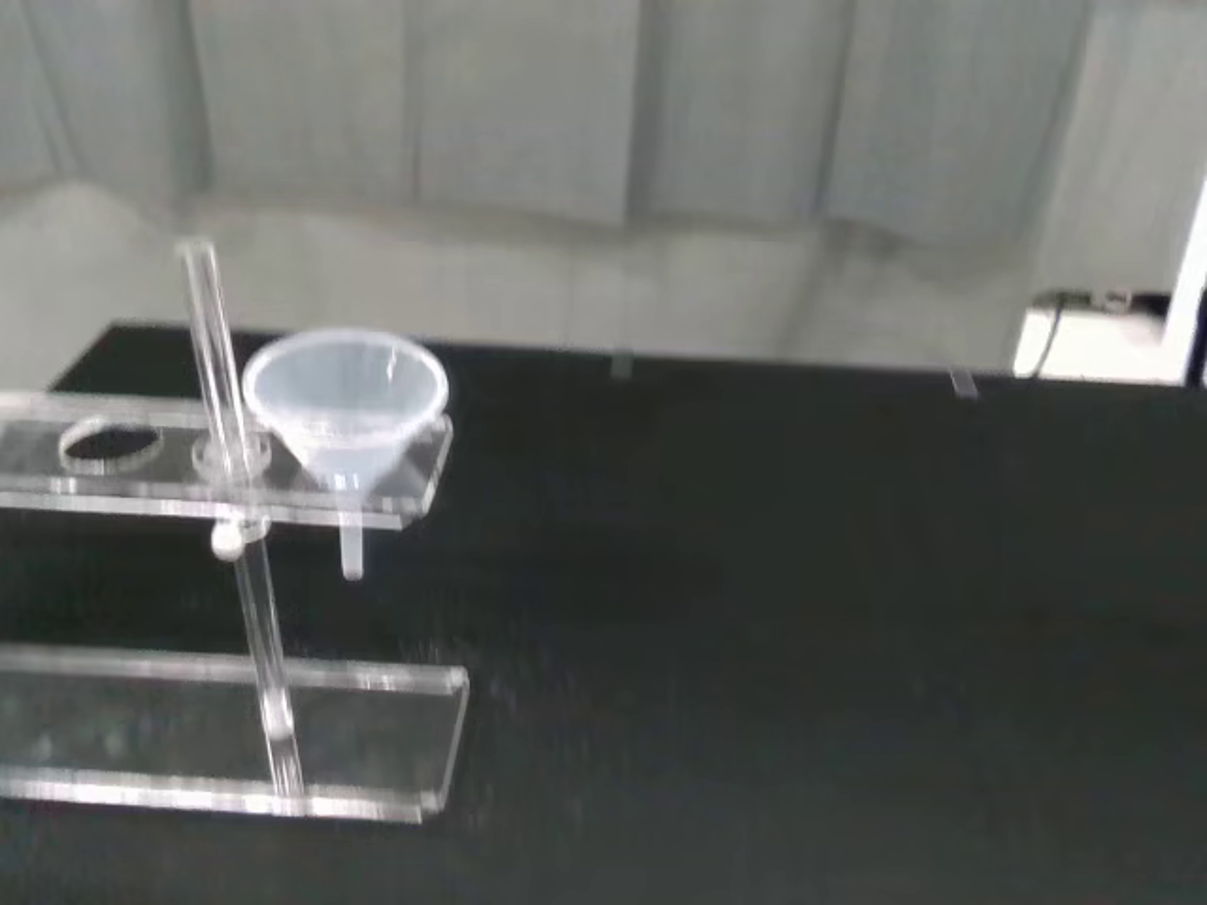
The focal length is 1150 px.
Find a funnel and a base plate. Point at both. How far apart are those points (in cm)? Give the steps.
Funnel: pixel (346, 396), depth ~ 55.2 cm
Base plate: pixel (102, 726), depth ~ 64.2 cm
Offset across the image ~ 23.5 cm
Depth offset = 64.2 - 55.2 = 9.0 cm
Distance = sqrt(offset across the image**2 + depth offset**2) = sqrt(23.5**2 + 9.0**2) = 25.2 cm
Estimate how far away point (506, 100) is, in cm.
126.5
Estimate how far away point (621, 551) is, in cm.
79.5
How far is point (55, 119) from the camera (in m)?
1.332
